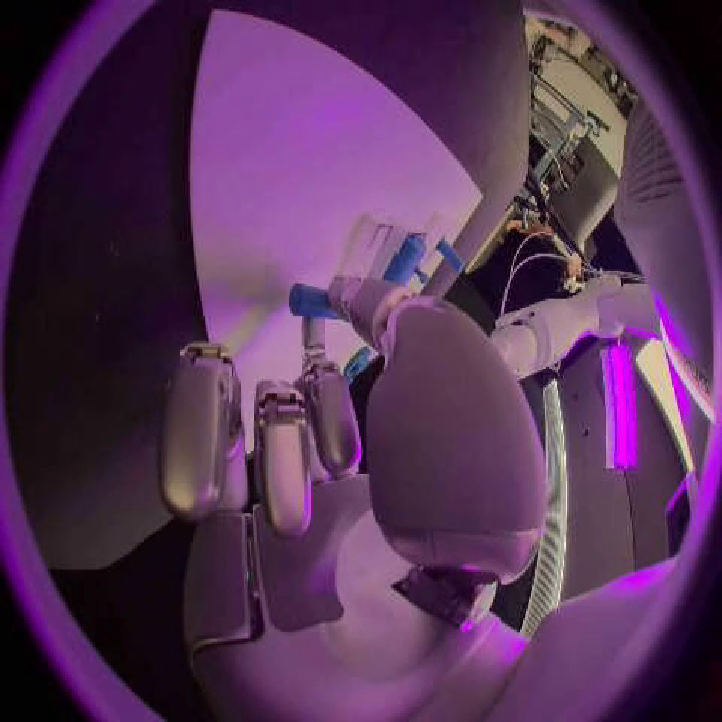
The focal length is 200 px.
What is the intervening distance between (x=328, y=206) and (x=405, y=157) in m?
0.066

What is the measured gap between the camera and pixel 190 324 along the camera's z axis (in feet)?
0.293

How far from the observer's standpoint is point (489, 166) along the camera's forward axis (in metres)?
0.203

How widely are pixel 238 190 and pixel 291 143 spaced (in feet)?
0.091

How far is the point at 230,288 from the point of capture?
95 millimetres

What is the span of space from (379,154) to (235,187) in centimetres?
8.6

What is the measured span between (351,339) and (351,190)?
19.6 cm

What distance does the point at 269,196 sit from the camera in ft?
0.253

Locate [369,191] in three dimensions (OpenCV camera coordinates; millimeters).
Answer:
(9, -90, 117)

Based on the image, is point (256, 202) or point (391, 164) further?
point (391, 164)

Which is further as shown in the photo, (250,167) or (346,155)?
(346,155)

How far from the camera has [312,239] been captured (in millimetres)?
115

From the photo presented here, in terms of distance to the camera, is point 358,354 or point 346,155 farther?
point 358,354

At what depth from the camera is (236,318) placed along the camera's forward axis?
0.112 metres

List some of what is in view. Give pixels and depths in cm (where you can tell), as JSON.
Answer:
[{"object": "board", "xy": [288, 167], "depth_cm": 7.3}, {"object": "peg", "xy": [312, 301]}]

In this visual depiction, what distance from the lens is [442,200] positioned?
0.187m

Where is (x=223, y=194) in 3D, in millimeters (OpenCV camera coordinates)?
(-54, -54, 61)

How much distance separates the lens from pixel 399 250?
16.3cm
